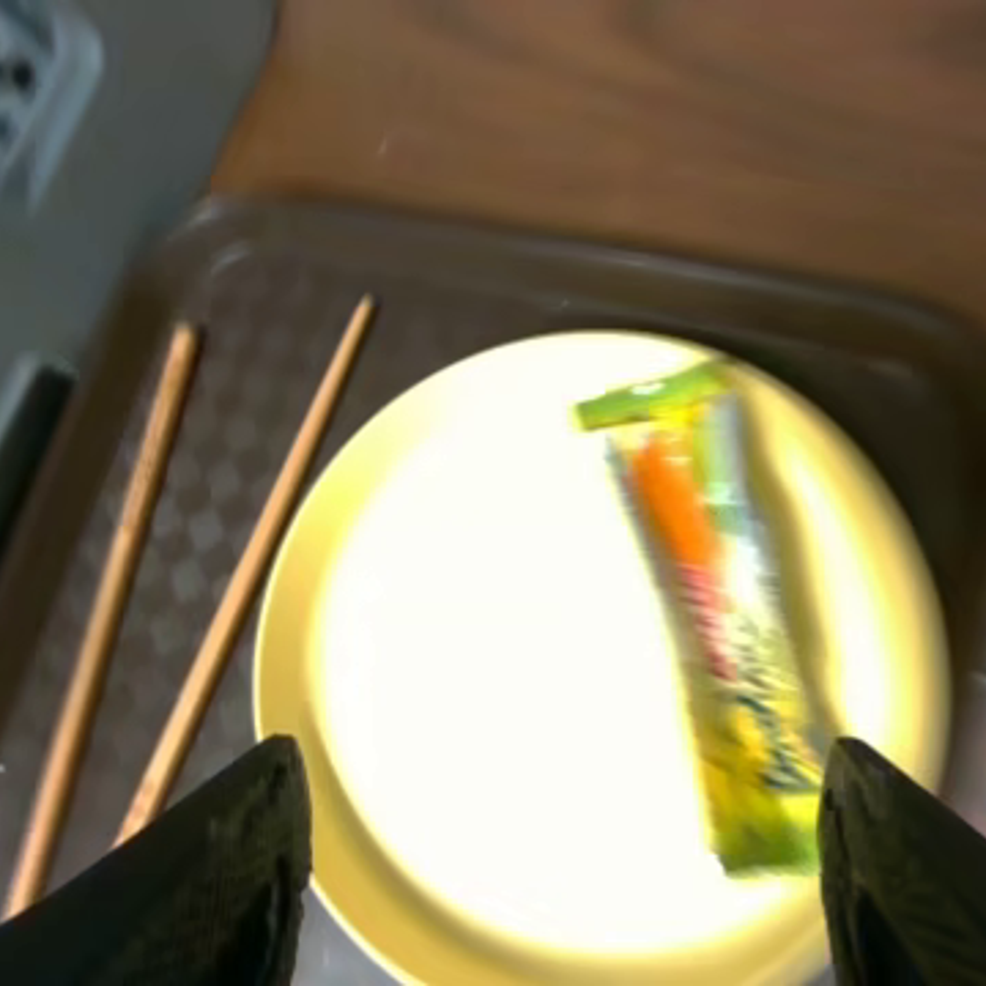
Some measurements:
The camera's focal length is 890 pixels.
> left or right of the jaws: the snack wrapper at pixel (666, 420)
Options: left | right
right
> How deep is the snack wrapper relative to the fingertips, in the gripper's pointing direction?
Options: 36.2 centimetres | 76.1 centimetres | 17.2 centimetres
17.2 centimetres
